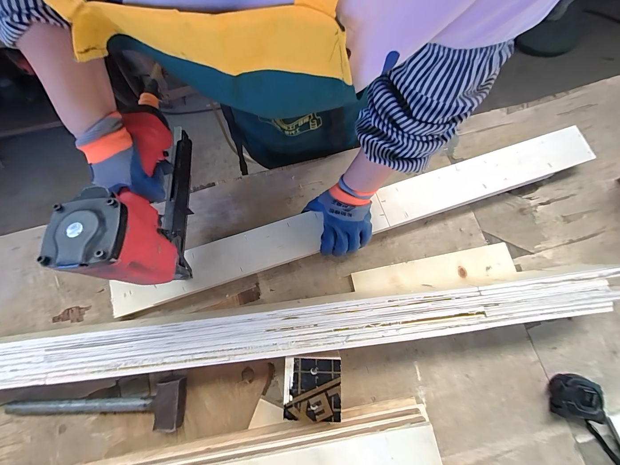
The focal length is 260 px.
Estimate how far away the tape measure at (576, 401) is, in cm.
42.6
